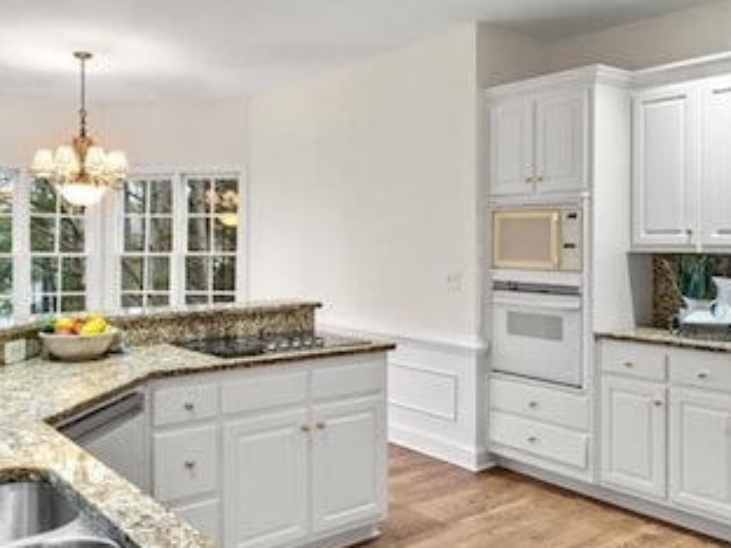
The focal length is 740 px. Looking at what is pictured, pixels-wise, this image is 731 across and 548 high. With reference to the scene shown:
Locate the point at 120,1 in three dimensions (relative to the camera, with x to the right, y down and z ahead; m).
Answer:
(-1.30, -1.45, 3.83)

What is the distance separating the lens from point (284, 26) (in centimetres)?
436

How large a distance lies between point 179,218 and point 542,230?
3.69 metres

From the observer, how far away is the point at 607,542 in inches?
136

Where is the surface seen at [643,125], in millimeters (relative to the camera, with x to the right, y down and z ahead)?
(1461, -790, 3958)

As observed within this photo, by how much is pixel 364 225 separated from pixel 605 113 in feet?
6.24

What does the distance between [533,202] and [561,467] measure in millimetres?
1459

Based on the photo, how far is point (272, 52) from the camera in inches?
195

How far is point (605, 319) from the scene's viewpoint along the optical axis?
3.97m

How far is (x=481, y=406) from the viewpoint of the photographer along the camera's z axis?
4.45m

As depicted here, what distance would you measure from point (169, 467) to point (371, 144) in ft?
9.81

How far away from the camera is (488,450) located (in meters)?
4.49

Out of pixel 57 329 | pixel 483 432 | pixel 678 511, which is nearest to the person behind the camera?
pixel 57 329

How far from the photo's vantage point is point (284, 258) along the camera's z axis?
611cm

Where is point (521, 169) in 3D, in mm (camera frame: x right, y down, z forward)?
(882, -598, 4247)

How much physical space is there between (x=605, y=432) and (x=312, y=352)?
1702mm

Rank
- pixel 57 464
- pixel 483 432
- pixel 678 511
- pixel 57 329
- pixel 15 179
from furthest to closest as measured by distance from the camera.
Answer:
pixel 15 179, pixel 483 432, pixel 678 511, pixel 57 329, pixel 57 464

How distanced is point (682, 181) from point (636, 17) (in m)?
1.09

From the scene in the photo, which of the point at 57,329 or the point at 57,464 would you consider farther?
the point at 57,329

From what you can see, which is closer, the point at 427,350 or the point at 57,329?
the point at 57,329

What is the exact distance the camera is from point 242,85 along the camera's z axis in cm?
596

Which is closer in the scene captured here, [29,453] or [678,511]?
[29,453]

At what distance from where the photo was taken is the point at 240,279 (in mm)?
6623
